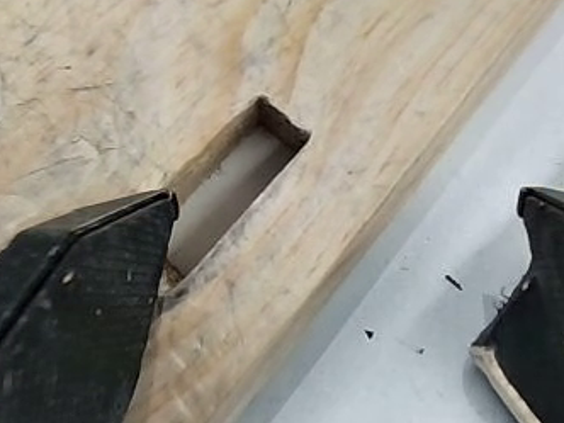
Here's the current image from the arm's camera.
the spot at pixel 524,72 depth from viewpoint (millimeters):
132
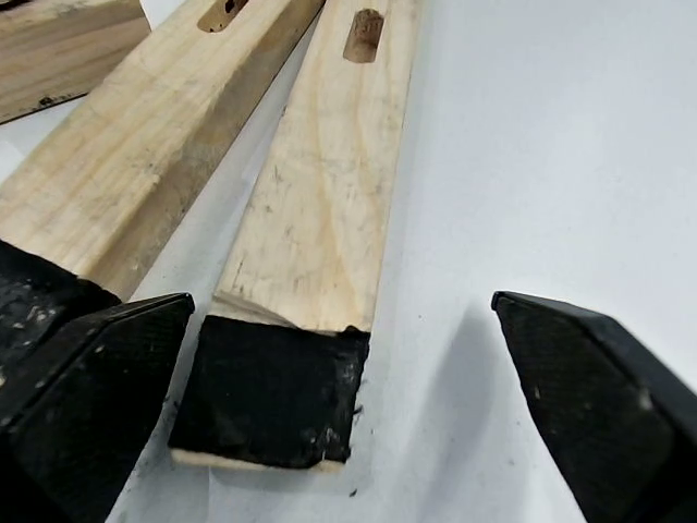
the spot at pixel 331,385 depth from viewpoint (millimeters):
76
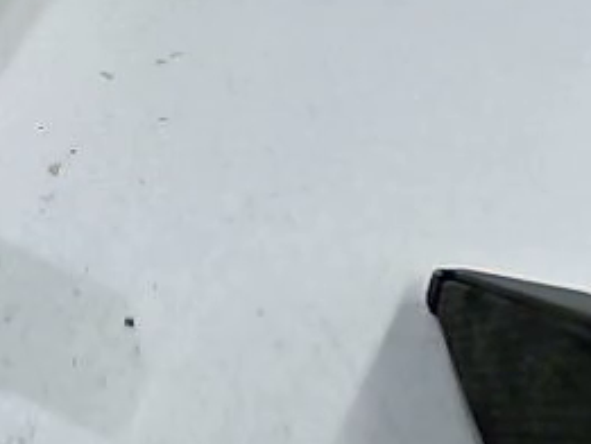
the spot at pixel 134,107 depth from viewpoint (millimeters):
118
